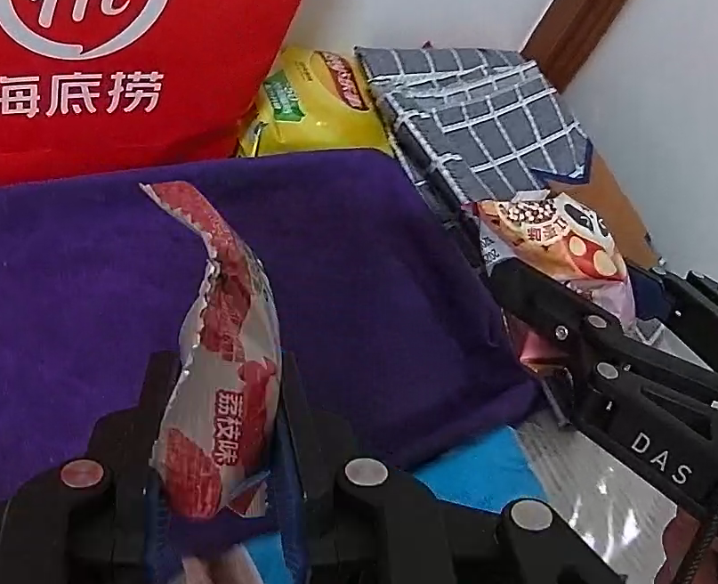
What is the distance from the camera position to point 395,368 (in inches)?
13.07

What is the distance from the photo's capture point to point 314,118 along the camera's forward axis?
38.1 cm

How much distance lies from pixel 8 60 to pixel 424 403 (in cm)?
29.4

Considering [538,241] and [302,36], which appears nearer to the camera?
[538,241]

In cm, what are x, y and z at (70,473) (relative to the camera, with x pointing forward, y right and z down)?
(7.1, -4.2, 2.9)

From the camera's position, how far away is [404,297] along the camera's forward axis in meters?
0.366

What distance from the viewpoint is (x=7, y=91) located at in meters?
0.209

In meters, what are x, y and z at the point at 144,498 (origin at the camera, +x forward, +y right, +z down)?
(0.072, -0.030, 0.031)

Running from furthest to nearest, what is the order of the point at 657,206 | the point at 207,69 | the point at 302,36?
the point at 657,206 → the point at 302,36 → the point at 207,69

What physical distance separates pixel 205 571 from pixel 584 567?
0.168 m

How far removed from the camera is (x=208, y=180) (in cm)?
31.9

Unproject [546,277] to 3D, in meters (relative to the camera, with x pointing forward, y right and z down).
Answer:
(0.186, 0.067, -0.004)

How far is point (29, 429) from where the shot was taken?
0.710ft

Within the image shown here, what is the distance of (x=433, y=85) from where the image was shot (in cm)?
45.1

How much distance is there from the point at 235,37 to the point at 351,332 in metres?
0.183

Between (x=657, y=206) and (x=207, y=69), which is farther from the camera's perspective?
(x=657, y=206)

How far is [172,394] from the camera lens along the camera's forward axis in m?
0.088

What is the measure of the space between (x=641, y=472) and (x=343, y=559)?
106 mm

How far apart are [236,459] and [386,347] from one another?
0.250 metres

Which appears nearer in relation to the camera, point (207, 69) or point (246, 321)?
point (246, 321)

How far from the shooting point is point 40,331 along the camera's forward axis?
0.245 meters

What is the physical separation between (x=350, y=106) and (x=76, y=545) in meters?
0.393

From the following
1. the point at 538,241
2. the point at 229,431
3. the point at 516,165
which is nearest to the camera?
the point at 229,431
